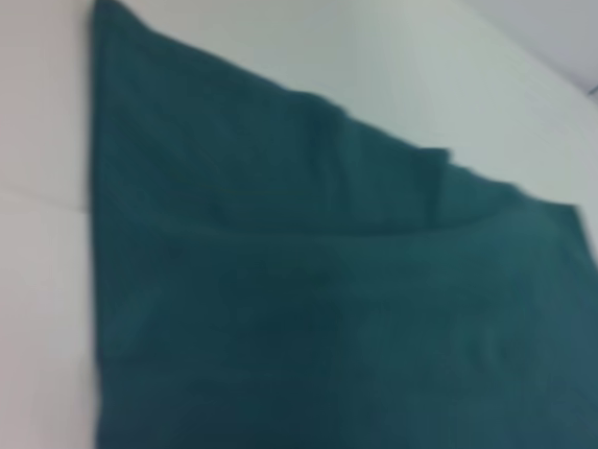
### If you measured from the camera, how much farther would point (582, 337) be than point (390, 445)?
The gap is 7.9 inches.

### I need to know which is nearer the camera, point (541, 439) or point (575, 135).
Point (541, 439) is the nearer one.

### Kindly provide the distance between point (541, 439) and point (455, 400).
It comes to 2.9 inches.

### I need to know if point (455, 400) is closer than 10 inches to the camera. Answer yes or no.
No.

### Any idea how far point (464, 297) is from point (575, 135)?
They're about 19.8 inches apart.

